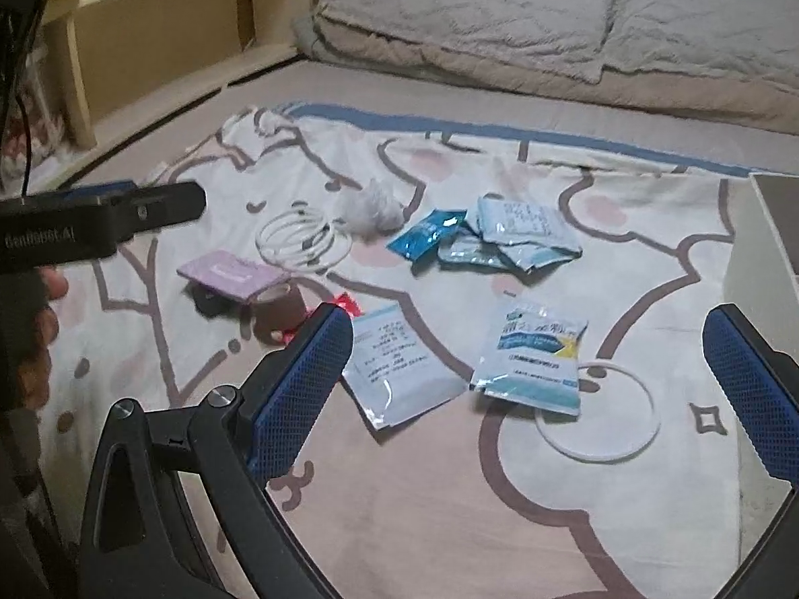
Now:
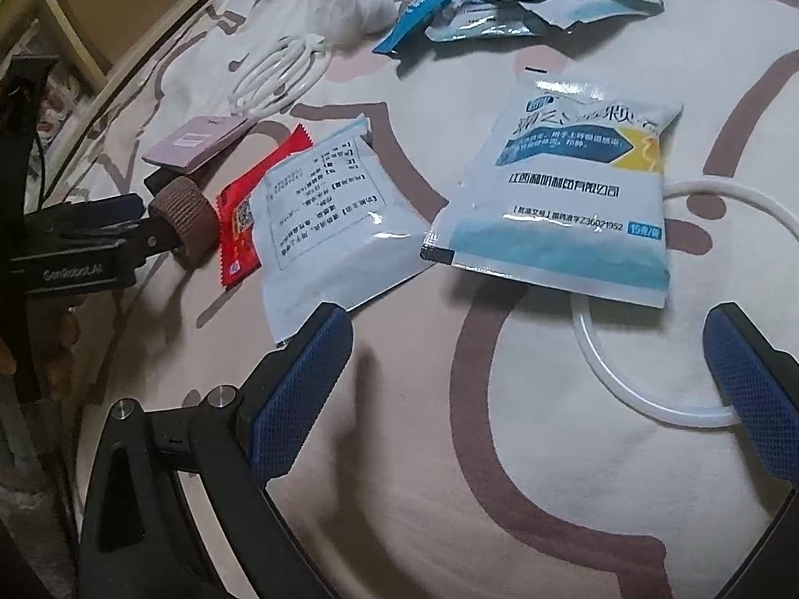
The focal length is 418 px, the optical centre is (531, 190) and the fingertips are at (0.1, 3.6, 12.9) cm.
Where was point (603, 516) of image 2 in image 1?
[558, 501]
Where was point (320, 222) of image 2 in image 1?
[396, 366]
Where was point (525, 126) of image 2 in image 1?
[509, 329]
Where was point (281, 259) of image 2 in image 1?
[371, 384]
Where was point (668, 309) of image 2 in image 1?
[580, 415]
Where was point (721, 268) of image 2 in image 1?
[604, 399]
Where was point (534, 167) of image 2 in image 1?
[519, 352]
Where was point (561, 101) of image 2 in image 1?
[526, 316]
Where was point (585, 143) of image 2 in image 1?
[543, 343]
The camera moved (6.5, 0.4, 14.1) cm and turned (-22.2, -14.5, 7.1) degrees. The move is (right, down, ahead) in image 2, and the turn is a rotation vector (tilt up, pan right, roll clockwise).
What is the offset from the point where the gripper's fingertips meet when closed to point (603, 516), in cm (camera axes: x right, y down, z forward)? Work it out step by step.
Match in image 1: (558, 501)
Lens distortion: too large to triangulate
Estimated depth ≈ 7.8 cm
Right of the camera ≈ 1.8 cm
Down from the camera ≈ 8.0 cm
Offset = (right, down, depth) - fingertips = (1.8, 8.0, 7.8) - (0.1, 3.6, 12.9) = (1.7, 4.4, -5.1) cm
Between the fingers? no
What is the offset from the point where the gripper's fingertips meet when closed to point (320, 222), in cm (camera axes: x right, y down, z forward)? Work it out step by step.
Match in image 1: (396, 366)
Lens distortion: large, but it has little effect on this depth
Corrected for the turn = (396, 366) rotated by (22.2, 14.5, -7.1) degrees = (524, 198)
Shift in x = 524 - 320 = 204 px
Pixels from centre = 524 - 531 = -7 px
Depth = (focal length · move right - pixels from centre · move ahead) / shift = (418 · 6.5 - (-7) · 14.1) / 204 = (2717 - (-98.7)) / 204 = 2815.7 / 204 = 13.8 cm
Right of the camera ≈ -7.7 cm
Down from the camera ≈ 1.2 cm
Offset = (right, down, depth) - fingertips = (-7.7, 1.2, 13.8) - (0.1, 3.6, 12.9) = (-7.8, -2.4, 0.9) cm
Between the fingers? no
